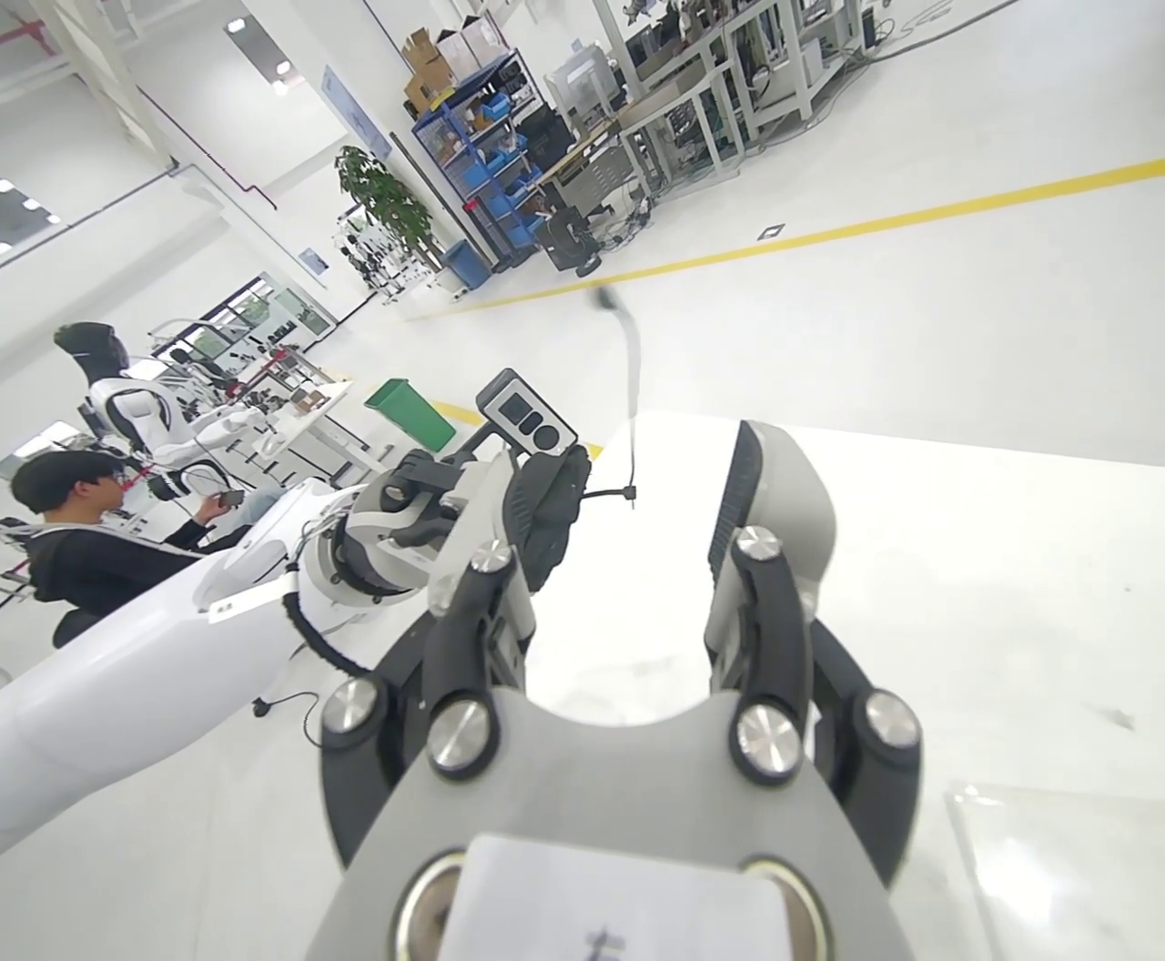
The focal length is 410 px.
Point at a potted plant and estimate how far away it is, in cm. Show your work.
Pixel: (366, 181)
Endpoints: (378, 222), (409, 190)
Apparent size = sqrt((409 - 378)**2 + (222 - 190)**2) = 45 px
True size ~ 49.9 cm
Distance = focal length * true size / apparent size = 410 * 49.9 / 45 = 454.6 cm
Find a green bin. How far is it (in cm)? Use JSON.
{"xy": [398, 401], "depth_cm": 237.5}
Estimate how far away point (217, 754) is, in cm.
171.0
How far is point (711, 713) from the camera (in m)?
0.060
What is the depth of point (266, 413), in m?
2.380
